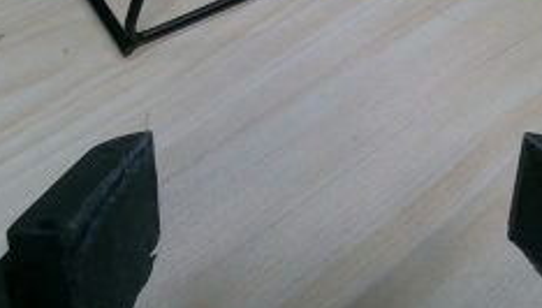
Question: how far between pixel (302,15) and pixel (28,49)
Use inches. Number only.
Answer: 3.5

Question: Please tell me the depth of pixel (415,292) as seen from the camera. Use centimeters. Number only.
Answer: 12.9

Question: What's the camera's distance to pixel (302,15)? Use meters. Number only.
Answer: 0.171

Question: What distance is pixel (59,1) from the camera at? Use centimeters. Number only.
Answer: 16.8

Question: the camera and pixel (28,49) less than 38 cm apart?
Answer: yes

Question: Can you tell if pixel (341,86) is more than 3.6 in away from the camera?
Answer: yes

